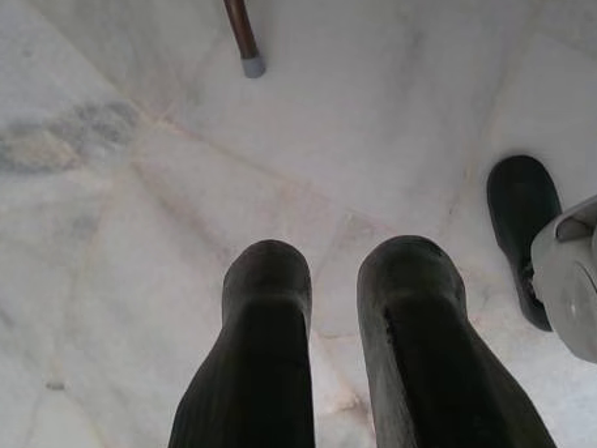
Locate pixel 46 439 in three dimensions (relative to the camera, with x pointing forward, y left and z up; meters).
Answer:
(0.774, 0.374, -0.319)

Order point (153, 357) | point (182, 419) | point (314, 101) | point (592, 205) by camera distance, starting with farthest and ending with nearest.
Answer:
1. point (153, 357)
2. point (314, 101)
3. point (592, 205)
4. point (182, 419)

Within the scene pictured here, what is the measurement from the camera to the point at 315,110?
2.018ft

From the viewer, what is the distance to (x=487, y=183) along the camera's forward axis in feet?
1.893

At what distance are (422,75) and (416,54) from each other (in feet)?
0.077

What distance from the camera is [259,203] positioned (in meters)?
0.643

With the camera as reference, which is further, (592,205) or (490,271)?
(490,271)

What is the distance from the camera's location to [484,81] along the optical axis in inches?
22.53

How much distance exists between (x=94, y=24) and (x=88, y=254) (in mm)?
292

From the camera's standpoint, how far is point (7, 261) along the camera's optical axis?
2.459ft

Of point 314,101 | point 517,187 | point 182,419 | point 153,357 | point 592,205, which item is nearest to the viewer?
point 182,419

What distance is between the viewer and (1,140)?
0.726 meters

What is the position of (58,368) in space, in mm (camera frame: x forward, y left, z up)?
(751, 343, -207)

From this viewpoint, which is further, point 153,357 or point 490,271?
point 153,357

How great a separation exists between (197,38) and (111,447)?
1.860ft

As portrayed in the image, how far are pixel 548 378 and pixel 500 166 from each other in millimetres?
243

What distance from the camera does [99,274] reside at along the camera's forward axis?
2.334 ft

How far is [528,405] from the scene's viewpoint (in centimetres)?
7.1

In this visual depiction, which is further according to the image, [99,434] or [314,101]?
[99,434]

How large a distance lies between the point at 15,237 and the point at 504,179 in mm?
640

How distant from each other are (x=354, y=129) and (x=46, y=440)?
2.078 feet

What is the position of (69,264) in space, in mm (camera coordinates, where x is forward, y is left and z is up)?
(721, 311, -55)

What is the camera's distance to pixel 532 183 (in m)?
0.540
